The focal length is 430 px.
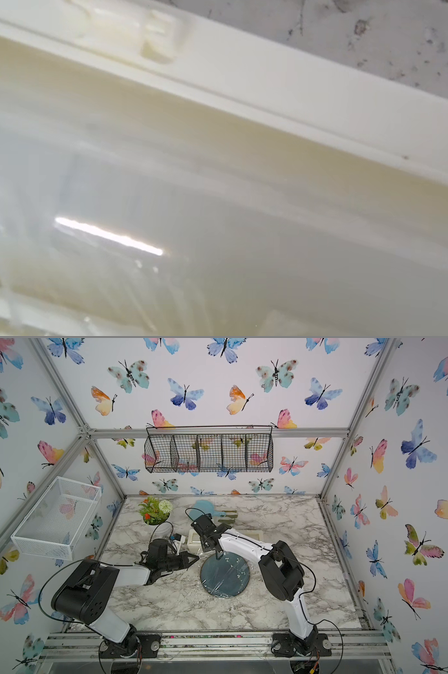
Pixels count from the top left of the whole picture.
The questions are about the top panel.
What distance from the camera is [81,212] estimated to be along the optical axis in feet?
0.352

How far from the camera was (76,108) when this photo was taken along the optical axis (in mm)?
110

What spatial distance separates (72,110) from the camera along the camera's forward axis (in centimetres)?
10.9

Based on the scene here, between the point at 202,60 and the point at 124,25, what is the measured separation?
19 mm

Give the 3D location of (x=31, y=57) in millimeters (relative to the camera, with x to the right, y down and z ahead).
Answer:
(-47, -26, 112)

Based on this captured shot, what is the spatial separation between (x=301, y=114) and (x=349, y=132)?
1.2cm

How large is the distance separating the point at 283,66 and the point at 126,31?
3.8cm

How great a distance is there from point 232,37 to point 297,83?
19 mm

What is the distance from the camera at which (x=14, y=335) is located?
0.109 meters

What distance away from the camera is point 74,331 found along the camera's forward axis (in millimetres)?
108

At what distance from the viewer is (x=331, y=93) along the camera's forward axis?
105 mm

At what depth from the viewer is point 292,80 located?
10.6 centimetres

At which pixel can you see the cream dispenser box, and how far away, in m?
(249,109), 0.106 m

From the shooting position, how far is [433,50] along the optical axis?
0.179 m

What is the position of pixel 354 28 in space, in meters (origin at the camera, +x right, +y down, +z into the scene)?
(0.057, -0.057, 0.181)
